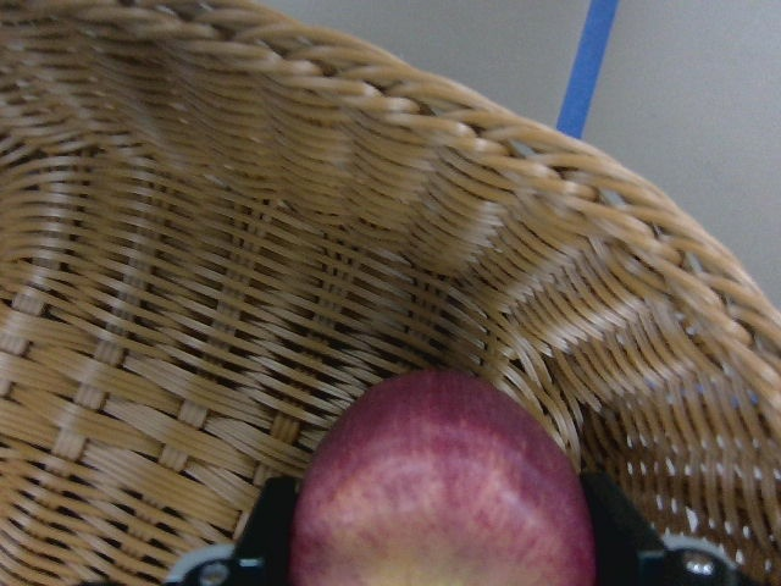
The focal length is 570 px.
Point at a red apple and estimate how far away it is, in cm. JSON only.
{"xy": [437, 485], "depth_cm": 12.5}
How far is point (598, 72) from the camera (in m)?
0.213
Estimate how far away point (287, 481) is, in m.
0.145
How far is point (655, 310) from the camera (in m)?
0.154
